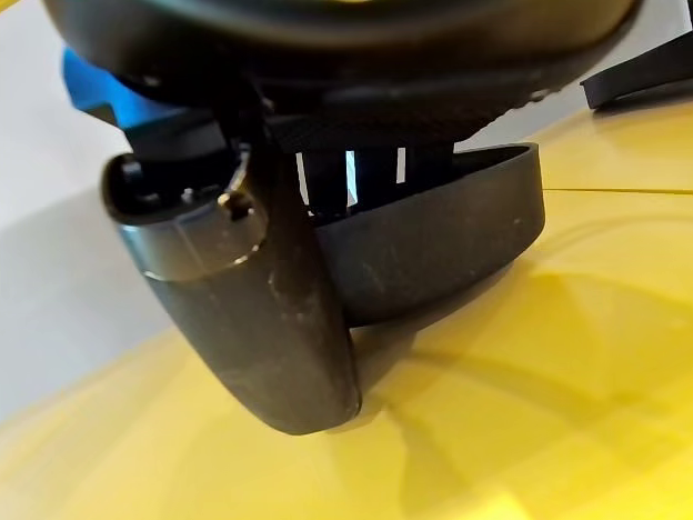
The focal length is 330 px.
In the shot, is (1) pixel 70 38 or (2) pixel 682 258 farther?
(2) pixel 682 258

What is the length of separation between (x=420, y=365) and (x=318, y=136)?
80 millimetres

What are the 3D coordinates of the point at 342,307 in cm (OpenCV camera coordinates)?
(-0.1, 1.2, 8.3)

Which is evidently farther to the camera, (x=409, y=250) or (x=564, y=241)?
(x=564, y=241)

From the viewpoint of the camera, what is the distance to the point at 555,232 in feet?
0.49

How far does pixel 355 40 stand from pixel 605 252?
121 mm

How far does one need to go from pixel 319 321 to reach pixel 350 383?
2.0 cm

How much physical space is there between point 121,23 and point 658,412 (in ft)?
0.35

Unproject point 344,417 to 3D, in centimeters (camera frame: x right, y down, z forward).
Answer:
(0.0, 3.7, 7.7)

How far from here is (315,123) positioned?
6.2cm

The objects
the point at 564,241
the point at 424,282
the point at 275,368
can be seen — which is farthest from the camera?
the point at 564,241

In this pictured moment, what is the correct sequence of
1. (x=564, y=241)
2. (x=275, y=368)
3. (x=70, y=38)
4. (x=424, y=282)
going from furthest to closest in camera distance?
(x=564, y=241) > (x=424, y=282) > (x=275, y=368) > (x=70, y=38)

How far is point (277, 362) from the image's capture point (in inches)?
2.56

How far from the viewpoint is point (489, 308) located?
121 mm

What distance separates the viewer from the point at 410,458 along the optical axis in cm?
8.0

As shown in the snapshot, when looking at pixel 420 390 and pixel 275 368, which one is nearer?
pixel 275 368

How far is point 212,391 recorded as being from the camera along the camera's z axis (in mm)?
178

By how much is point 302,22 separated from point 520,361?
0.09 m

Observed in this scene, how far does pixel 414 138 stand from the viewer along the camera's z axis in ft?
0.23

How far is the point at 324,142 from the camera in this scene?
0.223 ft

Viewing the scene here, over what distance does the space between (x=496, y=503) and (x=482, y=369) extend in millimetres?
38

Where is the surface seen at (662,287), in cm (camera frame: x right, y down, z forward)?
(8.8, 0.8, 9.2)

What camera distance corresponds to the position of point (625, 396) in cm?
6.9
